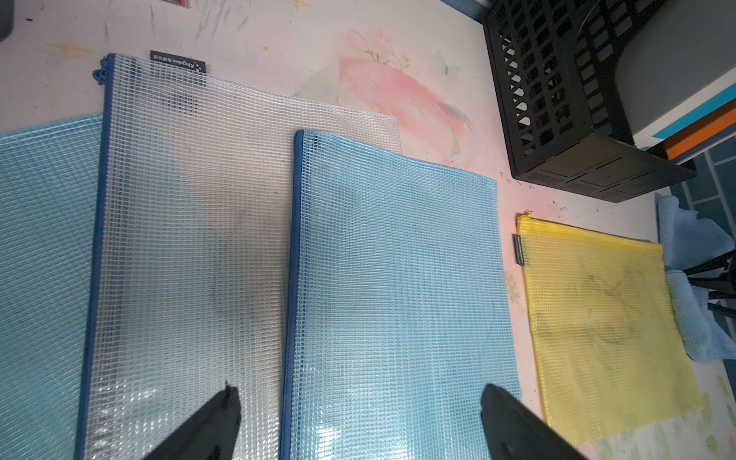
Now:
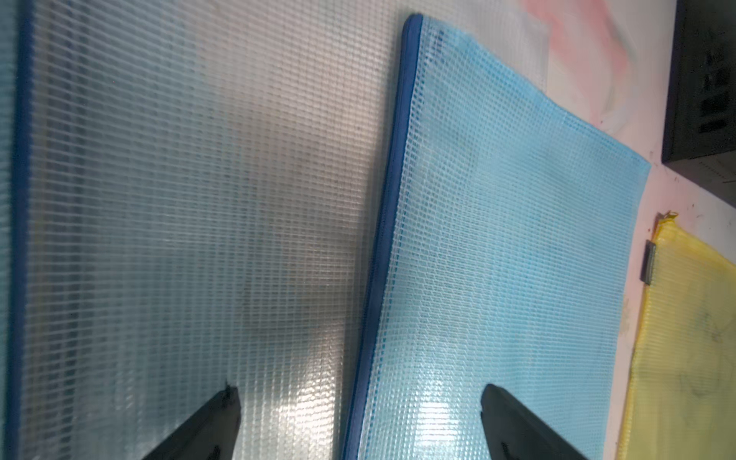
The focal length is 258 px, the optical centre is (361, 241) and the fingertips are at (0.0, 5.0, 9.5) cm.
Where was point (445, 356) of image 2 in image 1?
[355, 322]
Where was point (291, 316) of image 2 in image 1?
[242, 302]
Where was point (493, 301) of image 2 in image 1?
[387, 283]
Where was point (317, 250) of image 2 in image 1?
[255, 262]
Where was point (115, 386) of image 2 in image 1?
[140, 350]
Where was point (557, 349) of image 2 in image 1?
[452, 315]
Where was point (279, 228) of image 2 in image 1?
[231, 252]
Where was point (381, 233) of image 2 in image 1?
[293, 250]
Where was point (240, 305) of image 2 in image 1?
[210, 298]
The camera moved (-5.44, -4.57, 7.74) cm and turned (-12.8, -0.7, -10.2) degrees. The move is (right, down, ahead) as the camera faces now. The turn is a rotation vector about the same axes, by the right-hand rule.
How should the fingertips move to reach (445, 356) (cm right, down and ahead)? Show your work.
In image 1: (355, 322)
Lens distortion: small
Without the rotation = (355, 322) rotated by (12.8, 0.7, 10.2) degrees = (350, 260)
Disparity in y = 260 − 356 = -96 px
Pixels from centre = 260 − 241 = 19 px
Depth = (focal length × move down − pixels from centre × move ahead) / disparity = (258 × (-4.57) − 19 × 7.74) / (-96) = (-1179.06 − 147.06) / (-96) = -1326.12 / (-96) = 13.8 cm
Right of the camera ≈ 4.6 cm
Down from the camera ≈ 5.8 cm
Offset = (right, down, depth) − fingertips = (4.6, 5.8, 13.8) − (0.0, 5.0, 9.5) = (4.6, 0.8, 4.3) cm
Between the fingers? no
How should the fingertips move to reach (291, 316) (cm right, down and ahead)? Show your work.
In image 1: (242, 302)
Lens distortion: small
Without the rotation = (242, 302) rotated by (12.8, 0.7, 10.2) degrees = (244, 222)
Disparity in y = 222 − 316 = -94 px
Pixels from centre = 222 − 241 = -19 px
Depth = (focal length × move down − pixels from centre × move ahead) / disparity = (258 × (-4.57) − (-19) × 7.74) / (-94) = (-1179.06 − (-147.06)) / (-94) = -1032 / (-94) = 11.0 cm
Right of the camera ≈ -3.0 cm
Down from the camera ≈ 3.0 cm
Offset = (right, down, depth) − fingertips = (-3.0, 3.0, 11.0) − (0.0, 5.0, 9.5) = (-3.0, -2.0, 1.5) cm
Between the fingers? no
